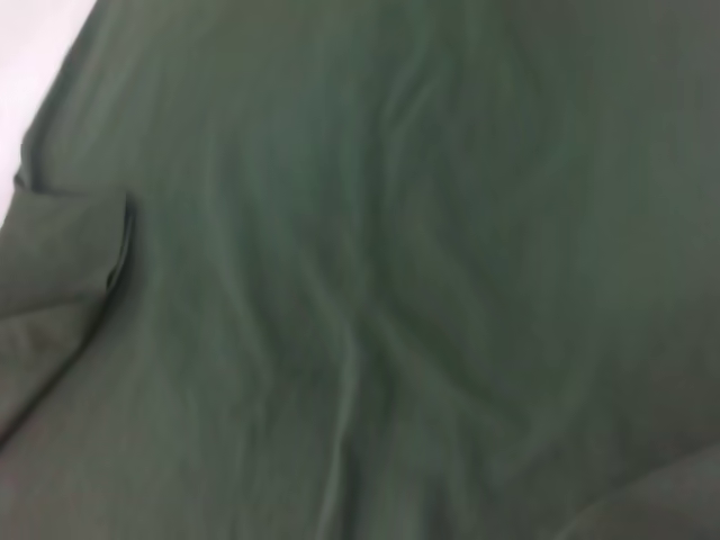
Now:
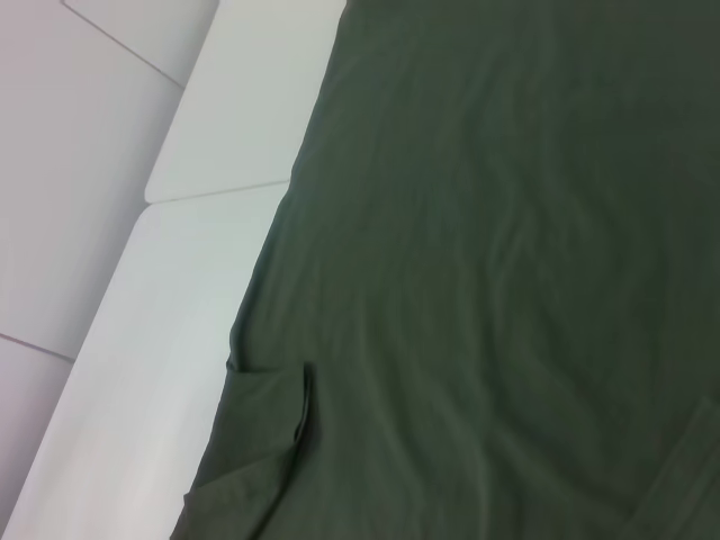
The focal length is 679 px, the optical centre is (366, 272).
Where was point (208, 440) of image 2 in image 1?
out of view
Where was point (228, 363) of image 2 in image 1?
[17, 178]
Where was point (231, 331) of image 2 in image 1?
[24, 136]
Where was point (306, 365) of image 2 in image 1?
[129, 196]
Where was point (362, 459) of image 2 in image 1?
[197, 321]
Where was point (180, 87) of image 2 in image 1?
out of view
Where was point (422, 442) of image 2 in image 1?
[277, 312]
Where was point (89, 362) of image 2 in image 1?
out of view
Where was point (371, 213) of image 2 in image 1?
[238, 18]
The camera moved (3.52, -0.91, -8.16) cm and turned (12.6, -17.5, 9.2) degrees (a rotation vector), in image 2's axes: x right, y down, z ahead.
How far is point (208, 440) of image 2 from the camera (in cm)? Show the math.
Match in image 1: out of view, so can't triangulate
Estimated depth ≈ 54.0 cm
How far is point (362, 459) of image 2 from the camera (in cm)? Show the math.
Match in image 1: (197, 321)
Lens distortion: small
Corrected for the turn = (197, 321) rotated by (-12.6, 17.5, -9.2) degrees = (427, 484)
Shift in x = 427 - 362 = 65 px
Pixels from centre = 427 - 366 = 61 px
Depth = (focal length × move right - pixels from centre × move ahead) / shift = (679 × 3.52 - 61 × (-8.16)) / 65 = (2390.08 - (-497.76)) / 65 = 2887.84 / 65 = 44.4 cm
